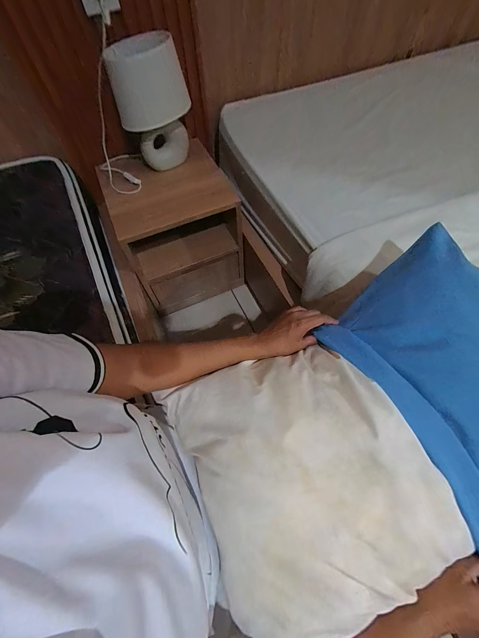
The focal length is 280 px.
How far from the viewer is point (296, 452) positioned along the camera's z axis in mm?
330

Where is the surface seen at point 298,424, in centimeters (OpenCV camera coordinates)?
(7.3, 13.2, 34.6)

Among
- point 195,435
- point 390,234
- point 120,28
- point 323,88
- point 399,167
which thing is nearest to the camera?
point 195,435

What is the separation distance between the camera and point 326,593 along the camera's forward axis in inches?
11.26

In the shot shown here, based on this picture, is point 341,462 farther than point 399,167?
No

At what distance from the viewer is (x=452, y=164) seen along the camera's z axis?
91.9 cm

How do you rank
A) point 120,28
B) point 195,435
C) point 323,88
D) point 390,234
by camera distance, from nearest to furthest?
1. point 195,435
2. point 390,234
3. point 120,28
4. point 323,88

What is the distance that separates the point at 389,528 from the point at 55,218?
1007mm

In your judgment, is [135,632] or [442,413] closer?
[135,632]

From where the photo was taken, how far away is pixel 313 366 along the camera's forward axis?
0.43 m

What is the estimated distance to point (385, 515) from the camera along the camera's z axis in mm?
309

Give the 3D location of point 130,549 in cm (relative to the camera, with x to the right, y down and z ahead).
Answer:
(-8.2, 17.3, 20.7)

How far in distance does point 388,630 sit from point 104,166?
4.179 ft

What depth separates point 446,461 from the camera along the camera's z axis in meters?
0.37

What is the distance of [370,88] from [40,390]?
56.27 inches

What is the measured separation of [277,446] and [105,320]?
0.55 m

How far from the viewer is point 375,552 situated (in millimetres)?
299

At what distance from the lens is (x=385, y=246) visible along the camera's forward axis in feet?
2.04

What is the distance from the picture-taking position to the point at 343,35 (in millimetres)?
1072

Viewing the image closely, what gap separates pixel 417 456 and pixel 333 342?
0.19 meters

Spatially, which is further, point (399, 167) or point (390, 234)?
point (399, 167)

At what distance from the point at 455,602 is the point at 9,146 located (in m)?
1.57

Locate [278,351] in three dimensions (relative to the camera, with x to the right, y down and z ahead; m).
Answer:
(0.065, 0.054, 0.462)
